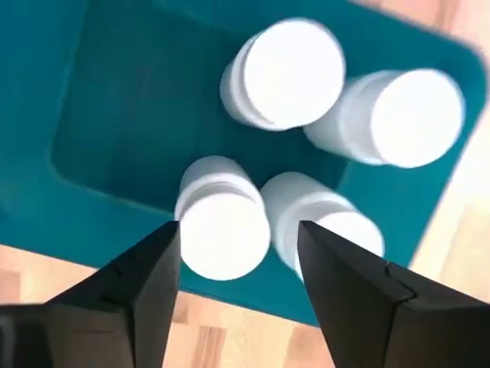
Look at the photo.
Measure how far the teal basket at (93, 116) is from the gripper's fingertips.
Approx. 12 centimetres.
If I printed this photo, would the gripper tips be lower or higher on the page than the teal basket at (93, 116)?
Lower.
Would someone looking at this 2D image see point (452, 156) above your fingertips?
Yes.
